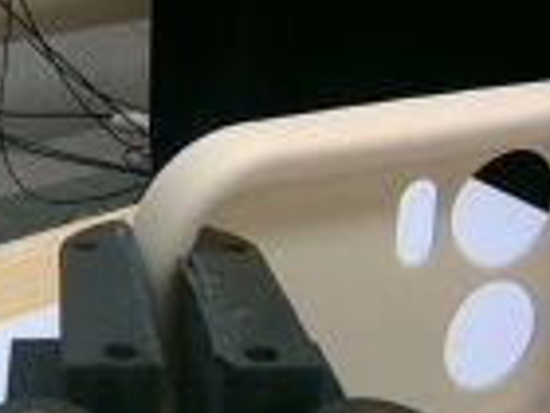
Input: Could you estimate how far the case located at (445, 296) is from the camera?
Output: About 17.7 centimeters.
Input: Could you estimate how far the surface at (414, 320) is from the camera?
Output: About 17.4 centimeters.
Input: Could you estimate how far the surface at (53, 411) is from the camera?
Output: About 6.9 centimeters.
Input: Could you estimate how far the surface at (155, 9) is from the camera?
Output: About 139.7 centimeters.
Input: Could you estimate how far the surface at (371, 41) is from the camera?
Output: About 136.2 centimeters.
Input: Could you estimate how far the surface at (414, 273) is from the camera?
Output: About 16.8 centimeters.
